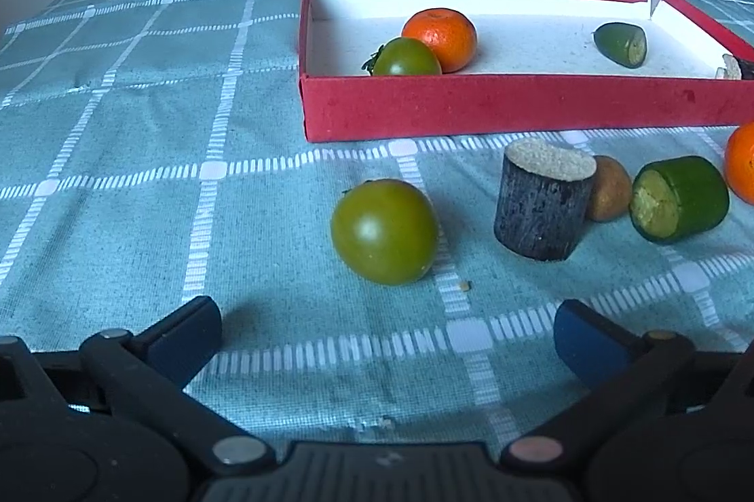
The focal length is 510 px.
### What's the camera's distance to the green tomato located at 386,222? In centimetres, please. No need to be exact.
16 cm

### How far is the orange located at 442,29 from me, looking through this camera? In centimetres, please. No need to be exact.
28 cm

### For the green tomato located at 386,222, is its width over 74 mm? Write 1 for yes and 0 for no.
0

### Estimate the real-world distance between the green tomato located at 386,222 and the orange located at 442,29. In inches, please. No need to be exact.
6 in

